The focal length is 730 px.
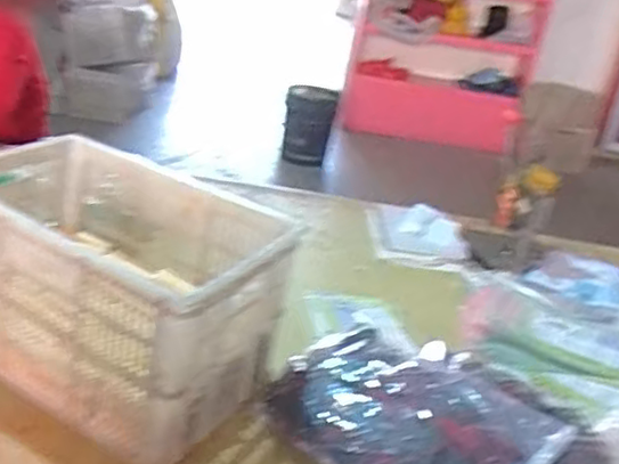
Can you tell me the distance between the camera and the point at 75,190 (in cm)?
118.3

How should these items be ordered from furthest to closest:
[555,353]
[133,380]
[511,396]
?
[555,353] → [511,396] → [133,380]

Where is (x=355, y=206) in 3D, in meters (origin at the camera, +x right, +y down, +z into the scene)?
(0.103, -0.060, 1.754)

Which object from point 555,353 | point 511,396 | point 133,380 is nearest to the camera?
point 133,380

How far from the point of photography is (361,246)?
161.6 cm

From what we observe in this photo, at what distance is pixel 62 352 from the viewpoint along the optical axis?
94.5 centimetres

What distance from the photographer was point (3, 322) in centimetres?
97.3

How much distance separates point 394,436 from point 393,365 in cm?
11.2

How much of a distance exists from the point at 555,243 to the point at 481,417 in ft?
3.045

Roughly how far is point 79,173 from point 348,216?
2.343 ft

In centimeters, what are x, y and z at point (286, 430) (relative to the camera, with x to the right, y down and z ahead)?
(-3.3, 26.3, 98.6)

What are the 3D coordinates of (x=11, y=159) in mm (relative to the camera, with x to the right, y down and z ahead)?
(-465, -114, 1096)

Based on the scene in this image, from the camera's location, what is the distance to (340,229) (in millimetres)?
1665

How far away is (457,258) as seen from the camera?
1.619 metres

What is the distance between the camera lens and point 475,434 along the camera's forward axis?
0.929 meters

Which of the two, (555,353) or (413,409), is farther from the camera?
(555,353)

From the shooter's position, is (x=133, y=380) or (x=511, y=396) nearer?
(x=133, y=380)

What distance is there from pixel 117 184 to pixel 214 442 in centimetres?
45.6

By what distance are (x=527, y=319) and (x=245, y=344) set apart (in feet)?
1.989

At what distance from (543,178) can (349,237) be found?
1.352ft

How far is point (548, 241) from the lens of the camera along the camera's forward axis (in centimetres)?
177.4

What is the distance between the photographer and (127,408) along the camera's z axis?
90.0cm

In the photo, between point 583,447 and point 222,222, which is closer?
point 583,447
